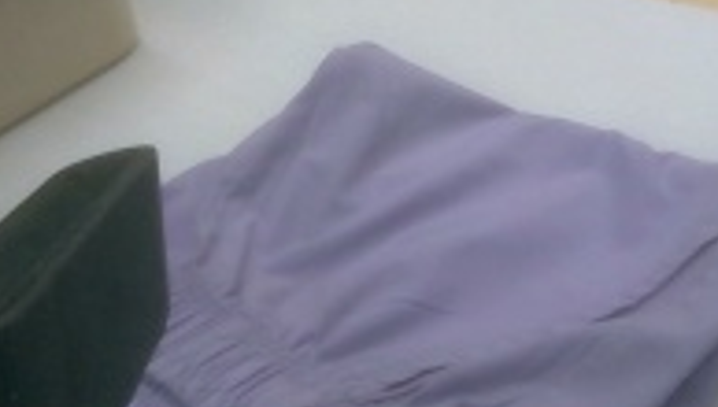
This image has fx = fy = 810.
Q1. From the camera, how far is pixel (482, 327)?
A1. Maybe 26.0 cm.

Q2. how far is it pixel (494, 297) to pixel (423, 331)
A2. Around 2.9 cm, point to point.

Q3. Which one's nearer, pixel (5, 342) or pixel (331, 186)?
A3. Pretty sure it's pixel (5, 342).

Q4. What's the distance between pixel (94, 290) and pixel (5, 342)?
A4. Somewhere around 1.4 cm.

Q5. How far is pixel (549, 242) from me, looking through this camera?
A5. It's roughly 28.7 cm from the lens.

